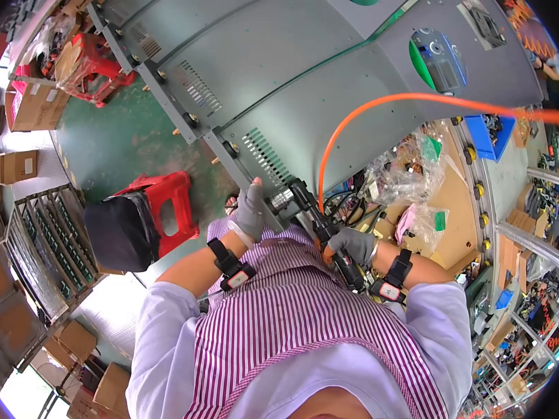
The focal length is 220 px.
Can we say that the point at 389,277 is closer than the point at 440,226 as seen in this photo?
Yes

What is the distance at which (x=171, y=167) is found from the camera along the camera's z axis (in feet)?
3.770

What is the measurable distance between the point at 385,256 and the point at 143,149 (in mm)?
1403

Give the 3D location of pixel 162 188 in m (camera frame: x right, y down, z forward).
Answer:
(-0.526, -0.093, 0.868)

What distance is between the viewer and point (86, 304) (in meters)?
1.353

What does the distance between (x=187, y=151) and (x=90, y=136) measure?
0.819 meters

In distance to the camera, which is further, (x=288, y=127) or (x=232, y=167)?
(x=288, y=127)

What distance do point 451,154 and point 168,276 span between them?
0.852 meters

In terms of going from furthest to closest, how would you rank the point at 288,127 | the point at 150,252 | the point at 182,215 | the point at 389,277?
the point at 182,215, the point at 150,252, the point at 288,127, the point at 389,277

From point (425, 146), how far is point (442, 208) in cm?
26.1

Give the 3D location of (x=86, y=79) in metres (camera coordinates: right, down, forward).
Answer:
(-1.389, -0.949, 0.839)

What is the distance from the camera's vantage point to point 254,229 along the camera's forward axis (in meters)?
0.368

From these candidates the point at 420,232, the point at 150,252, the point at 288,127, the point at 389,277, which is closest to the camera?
the point at 389,277

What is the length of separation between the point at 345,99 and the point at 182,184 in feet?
3.037

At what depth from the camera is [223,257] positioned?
1.126 feet

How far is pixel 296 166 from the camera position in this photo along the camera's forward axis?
0.437m

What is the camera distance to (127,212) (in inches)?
24.98

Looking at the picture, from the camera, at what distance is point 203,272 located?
0.324m

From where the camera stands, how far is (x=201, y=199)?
1.237 metres

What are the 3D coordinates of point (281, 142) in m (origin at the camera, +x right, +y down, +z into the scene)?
(0.005, -0.137, 0.423)

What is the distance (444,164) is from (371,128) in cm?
31.2

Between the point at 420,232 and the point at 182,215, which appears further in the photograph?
the point at 182,215

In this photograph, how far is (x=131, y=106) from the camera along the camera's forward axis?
3.369 feet
